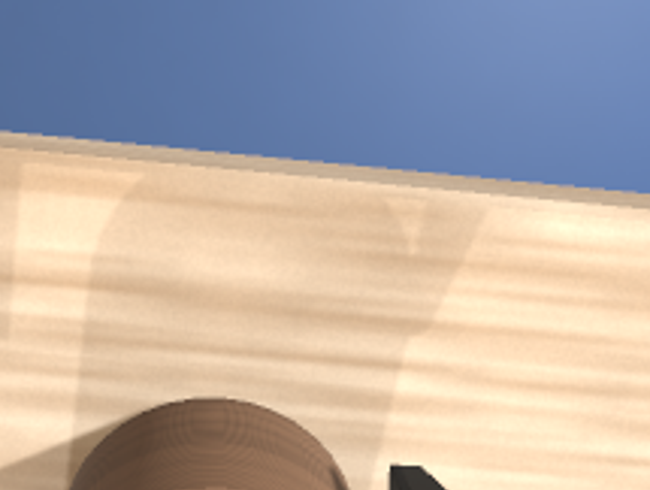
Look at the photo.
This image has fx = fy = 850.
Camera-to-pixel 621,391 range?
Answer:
Approximately 6 inches
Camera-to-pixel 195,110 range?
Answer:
Approximately 39 inches
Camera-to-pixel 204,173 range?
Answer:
Approximately 6 inches
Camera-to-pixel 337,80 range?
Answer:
Approximately 39 inches
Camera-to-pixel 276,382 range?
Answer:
Approximately 6 inches
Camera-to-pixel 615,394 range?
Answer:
Approximately 6 inches
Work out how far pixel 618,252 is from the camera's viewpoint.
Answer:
Approximately 6 inches
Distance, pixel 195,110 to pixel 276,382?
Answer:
Approximately 34 inches
